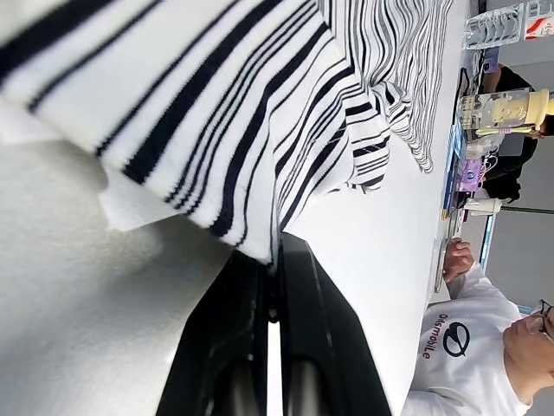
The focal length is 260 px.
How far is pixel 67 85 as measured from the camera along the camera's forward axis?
0.057 m

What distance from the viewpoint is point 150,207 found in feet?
0.248

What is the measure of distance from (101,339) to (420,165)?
1.230 feet

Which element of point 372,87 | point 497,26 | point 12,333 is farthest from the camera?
point 497,26

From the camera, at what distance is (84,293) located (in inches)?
2.77

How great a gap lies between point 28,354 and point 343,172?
0.132 m

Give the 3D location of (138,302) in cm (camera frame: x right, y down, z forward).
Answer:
(-4.1, 2.4, 7.9)

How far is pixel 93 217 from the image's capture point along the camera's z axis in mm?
69

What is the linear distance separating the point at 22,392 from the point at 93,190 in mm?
53

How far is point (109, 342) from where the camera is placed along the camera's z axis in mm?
76

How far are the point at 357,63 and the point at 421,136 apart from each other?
8.65 inches

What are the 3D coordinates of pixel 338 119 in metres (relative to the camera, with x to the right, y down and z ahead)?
(0.031, -0.050, 0.126)

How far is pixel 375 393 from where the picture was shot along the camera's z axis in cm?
5.1

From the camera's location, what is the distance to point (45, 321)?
0.215ft

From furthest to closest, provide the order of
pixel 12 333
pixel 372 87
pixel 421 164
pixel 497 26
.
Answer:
pixel 497 26
pixel 421 164
pixel 372 87
pixel 12 333

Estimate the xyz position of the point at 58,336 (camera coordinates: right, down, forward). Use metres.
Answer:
(-0.056, 0.029, 0.068)

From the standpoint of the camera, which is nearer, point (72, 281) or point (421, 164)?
point (72, 281)

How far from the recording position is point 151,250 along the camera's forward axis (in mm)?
79

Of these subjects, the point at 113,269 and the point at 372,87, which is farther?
the point at 372,87

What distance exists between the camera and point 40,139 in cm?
6.1

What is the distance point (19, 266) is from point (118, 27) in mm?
61

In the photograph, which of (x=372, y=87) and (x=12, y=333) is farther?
(x=372, y=87)
